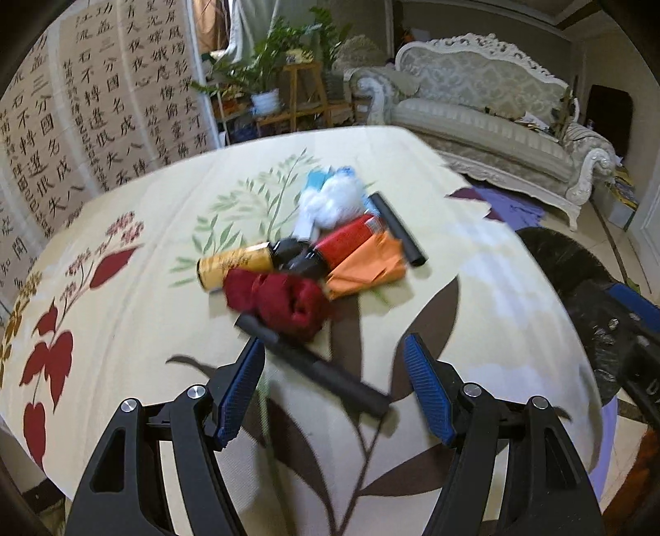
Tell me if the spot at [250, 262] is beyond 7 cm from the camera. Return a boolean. True
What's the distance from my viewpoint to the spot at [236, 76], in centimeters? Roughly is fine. It's 95 cm away.
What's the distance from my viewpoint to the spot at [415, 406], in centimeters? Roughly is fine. Estimated at 11 cm.
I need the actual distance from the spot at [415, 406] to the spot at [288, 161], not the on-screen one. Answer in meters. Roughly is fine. Estimated: 0.31 m.
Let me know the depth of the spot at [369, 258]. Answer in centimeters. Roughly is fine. Roughly 15 cm from the viewpoint.
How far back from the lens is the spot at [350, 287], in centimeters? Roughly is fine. Its depth is about 15 cm.
